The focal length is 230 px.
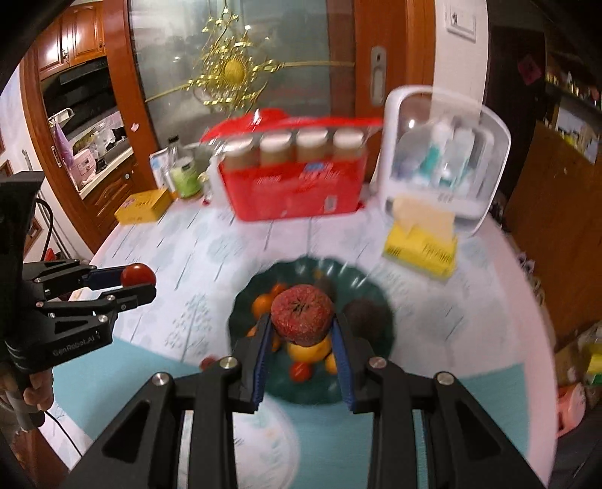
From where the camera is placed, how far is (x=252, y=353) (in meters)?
0.082

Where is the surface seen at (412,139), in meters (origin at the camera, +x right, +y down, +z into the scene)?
(0.211, -0.228, 0.360)

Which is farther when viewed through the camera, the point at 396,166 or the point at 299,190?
the point at 299,190

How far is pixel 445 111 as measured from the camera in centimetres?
33.6

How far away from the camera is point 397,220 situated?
0.378 m

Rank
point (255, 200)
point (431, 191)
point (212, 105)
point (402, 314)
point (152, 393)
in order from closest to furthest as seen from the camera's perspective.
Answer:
1. point (152, 393)
2. point (402, 314)
3. point (431, 191)
4. point (255, 200)
5. point (212, 105)

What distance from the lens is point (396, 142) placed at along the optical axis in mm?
338

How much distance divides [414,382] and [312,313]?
2.11 inches

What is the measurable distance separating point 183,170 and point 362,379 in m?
0.613

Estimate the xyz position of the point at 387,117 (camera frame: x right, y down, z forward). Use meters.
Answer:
(0.154, -0.254, 0.337)

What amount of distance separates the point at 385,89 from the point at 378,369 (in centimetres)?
58.3

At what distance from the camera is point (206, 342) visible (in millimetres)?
319

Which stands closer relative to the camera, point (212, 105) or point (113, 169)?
point (212, 105)

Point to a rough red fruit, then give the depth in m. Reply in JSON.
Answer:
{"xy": [303, 315], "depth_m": 0.102}

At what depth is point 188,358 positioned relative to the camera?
0.300 meters

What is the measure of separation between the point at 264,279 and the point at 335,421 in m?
0.240

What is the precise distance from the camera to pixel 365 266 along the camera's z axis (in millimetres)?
400

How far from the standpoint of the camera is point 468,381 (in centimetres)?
24.1
